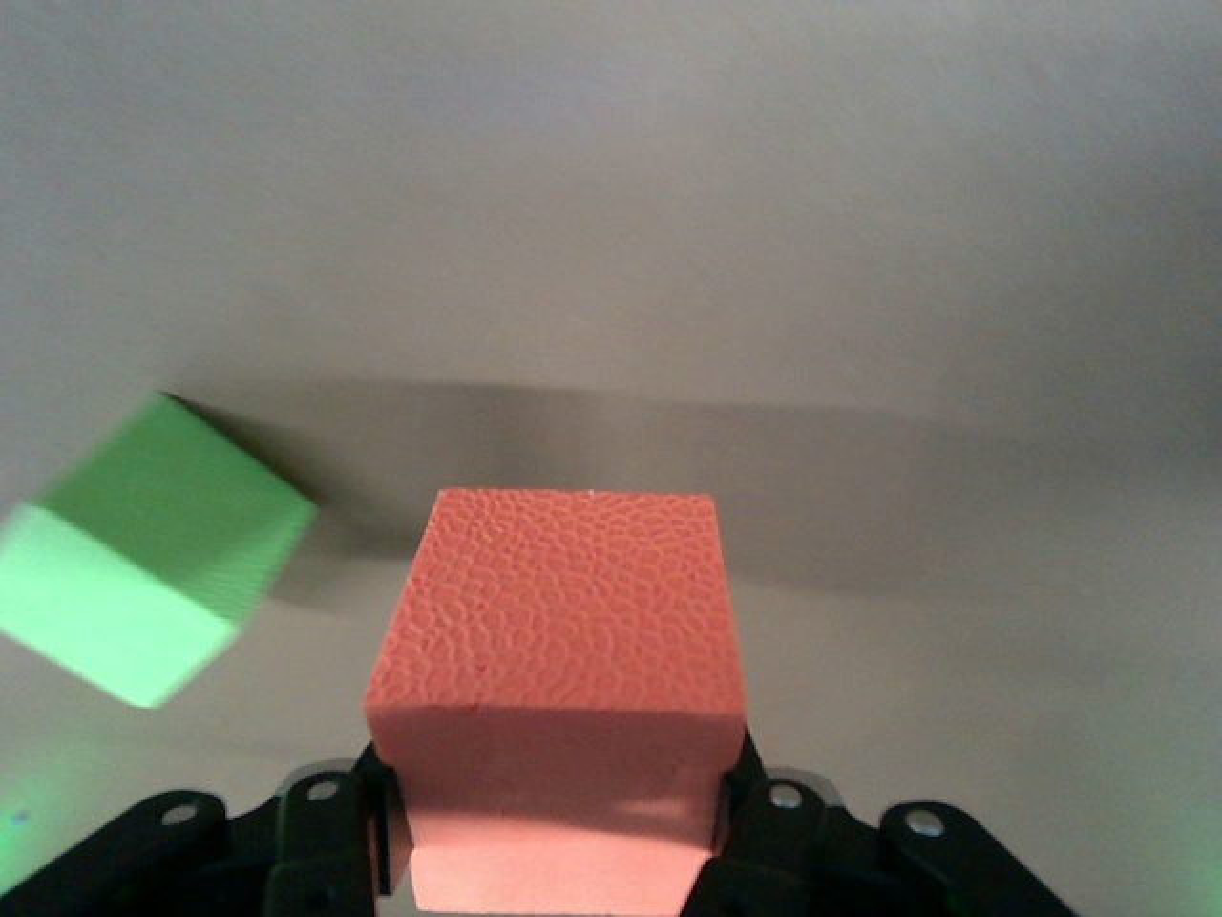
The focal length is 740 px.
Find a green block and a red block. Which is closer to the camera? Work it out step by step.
Green block: pixel (146, 554), depth ~ 20.2 cm
Red block: pixel (558, 707), depth ~ 11.0 cm
Depths: 11.0 < 20.2
Answer: red block
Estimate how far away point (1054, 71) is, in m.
0.17
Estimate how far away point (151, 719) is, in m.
0.33
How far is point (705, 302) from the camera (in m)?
0.21
